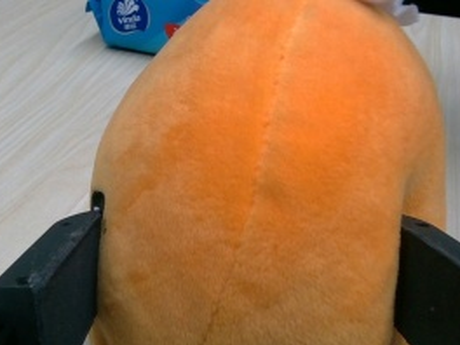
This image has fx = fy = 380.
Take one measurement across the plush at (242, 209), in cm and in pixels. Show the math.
Actual size ≈ 8.6 cm
Opposite edges: (105, 209), (445, 209)
Size in pixels = 445 - 105 = 340 px
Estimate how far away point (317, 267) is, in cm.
6.7
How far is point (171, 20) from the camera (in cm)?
28.4
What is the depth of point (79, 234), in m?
0.078
